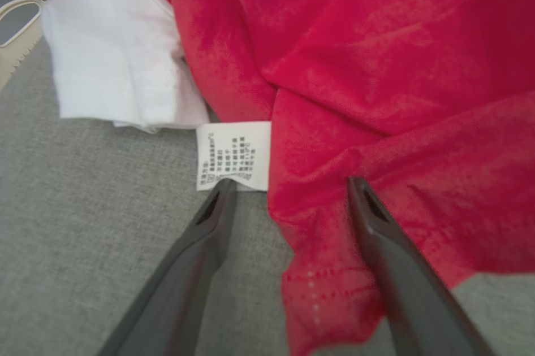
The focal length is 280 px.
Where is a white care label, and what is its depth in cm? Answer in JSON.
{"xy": [233, 155], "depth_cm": 10.4}
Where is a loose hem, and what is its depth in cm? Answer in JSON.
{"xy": [327, 294], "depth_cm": 8.2}
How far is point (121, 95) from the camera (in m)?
0.092
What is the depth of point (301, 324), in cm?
8.2
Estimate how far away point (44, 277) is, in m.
0.098
